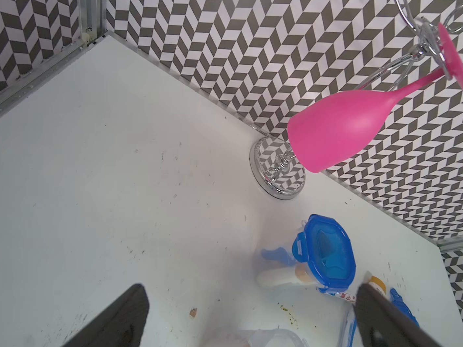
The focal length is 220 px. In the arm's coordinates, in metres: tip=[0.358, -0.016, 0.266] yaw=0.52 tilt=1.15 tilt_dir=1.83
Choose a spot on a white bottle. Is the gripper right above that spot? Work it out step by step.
White bottle: pixel (278, 276)
Spot straight below the gripper: (140, 317)
Offset right in the picture ~ 0.164 m
Offset up in the picture ~ 0.048 m
Picture right, in the arm's axes = (cos(yaw), sin(yaw)) = (cos(0.52), sin(0.52)) = (0.868, 0.497)
Picture up, in the arm's axes = (-sin(yaw), cos(yaw)) = (-0.497, 0.868)
Move = offset right * picture right + offset up * picture up = 0.164 * (0.868, 0.497) + 0.048 * (-0.497, 0.868) = (0.118, 0.123) m
Goal = tip + move = (0.358, -0.016) + (0.118, 0.123) = (0.476, 0.107) m
Distance to move = sqrt(0.118**2 + 0.123**2) = 0.170 m
Lined up (within 0.02 m)? 0.170 >= 0.02, so no
